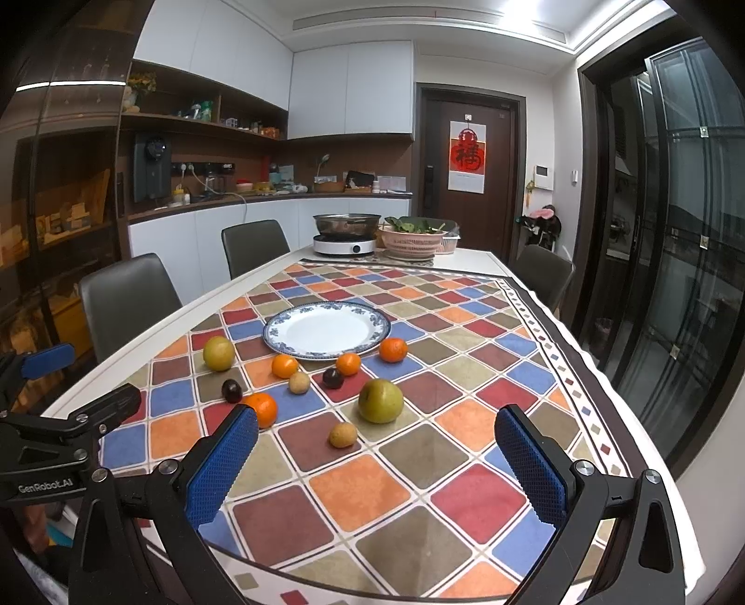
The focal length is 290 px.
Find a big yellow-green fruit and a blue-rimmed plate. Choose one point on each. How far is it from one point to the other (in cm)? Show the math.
Big yellow-green fruit: at (218, 353), depth ≈ 35.4 cm
Blue-rimmed plate: at (316, 330), depth ≈ 49.3 cm
Difference across the image ≈ 11.9 cm
Depth difference = 49.3 − 35.4 = 13.9 cm
Distance = √(difference across the image² + depth difference²) = √(11.9² + 13.9²) = 18.3 cm
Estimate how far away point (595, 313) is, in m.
1.74
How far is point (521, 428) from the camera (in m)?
0.09
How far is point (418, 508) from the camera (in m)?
0.20
